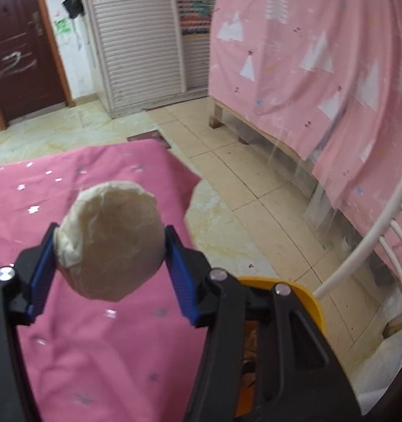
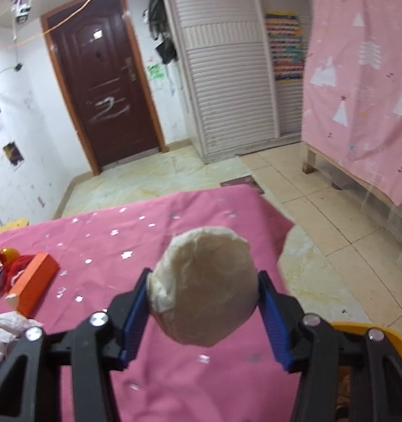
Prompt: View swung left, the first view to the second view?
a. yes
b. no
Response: a. yes

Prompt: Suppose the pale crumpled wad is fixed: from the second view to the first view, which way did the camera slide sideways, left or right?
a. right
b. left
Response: a. right

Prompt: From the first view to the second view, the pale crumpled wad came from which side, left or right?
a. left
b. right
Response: a. left

